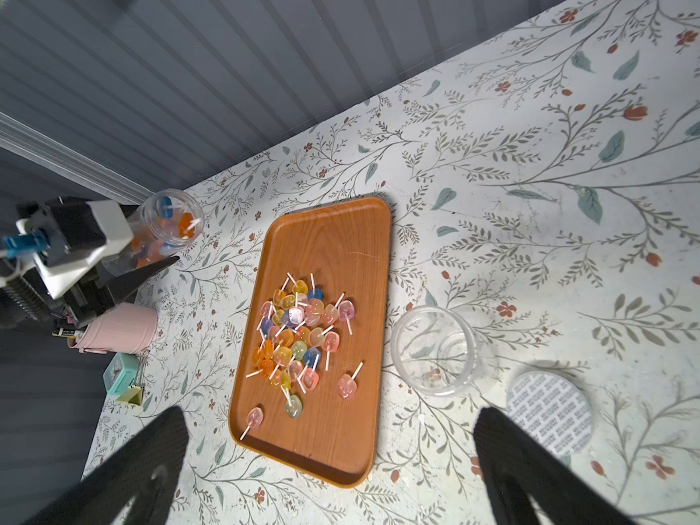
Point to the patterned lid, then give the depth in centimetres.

column 548, row 412, 23.3 cm

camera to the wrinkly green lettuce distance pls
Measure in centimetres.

I don't see any wrinkly green lettuce in this image.

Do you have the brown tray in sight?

Yep

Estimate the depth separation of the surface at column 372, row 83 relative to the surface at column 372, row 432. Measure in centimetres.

Measured from the camera, the surface at column 372, row 83 sits behind the surface at column 372, row 432 by 14.9 cm.

